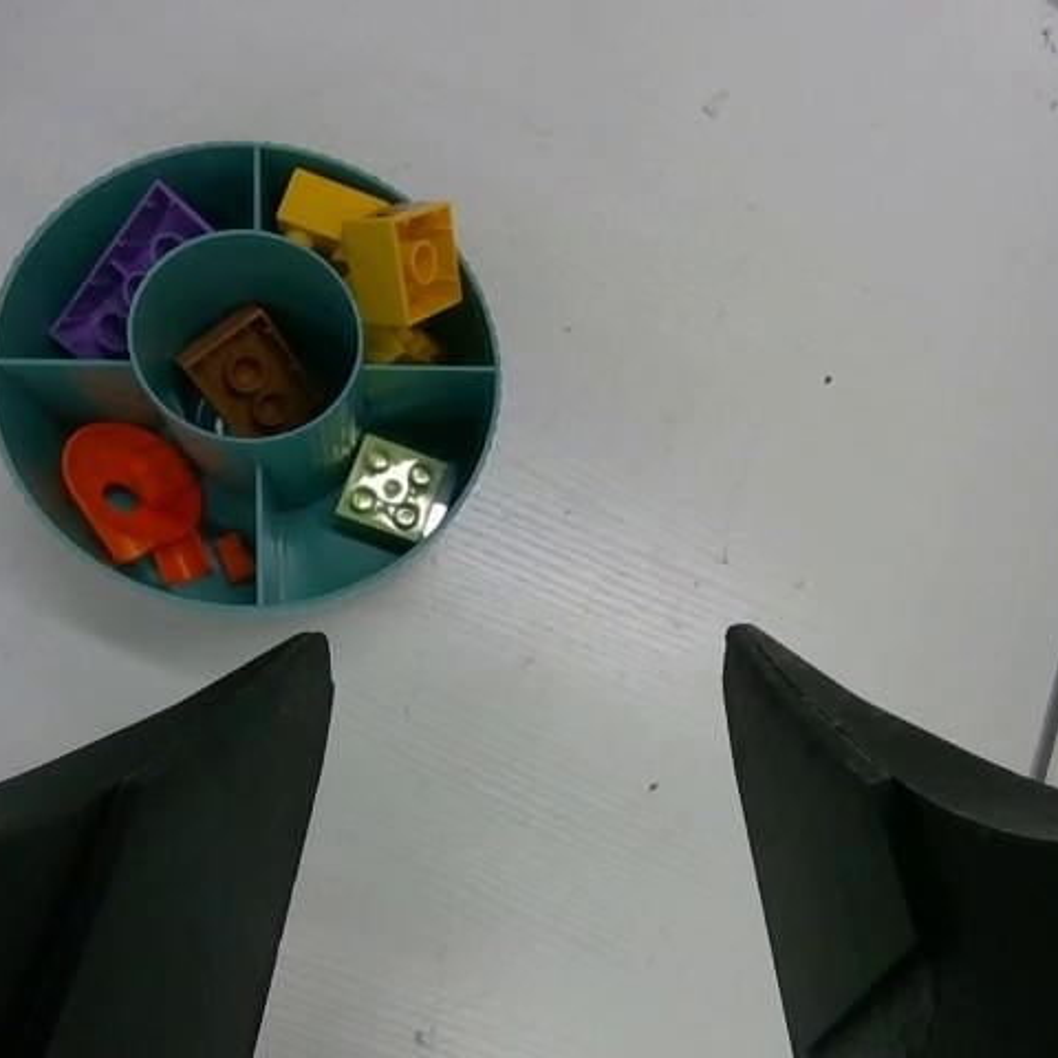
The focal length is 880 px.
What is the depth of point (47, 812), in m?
0.07
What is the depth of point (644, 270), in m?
0.41
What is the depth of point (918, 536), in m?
0.42
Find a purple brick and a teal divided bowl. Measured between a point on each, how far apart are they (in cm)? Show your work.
Purple brick: at (91, 329), depth ≈ 28.4 cm
Teal divided bowl: at (272, 486), depth ≈ 27.7 cm
Offset across the image ≈ 8.1 cm
Depth offset = 28.4 - 27.7 = 0.7 cm
Straight-line distance = sqrt(offset across the image^2 + depth offset^2) = sqrt(8.1^2 + 0.7^2) = 8.1 cm
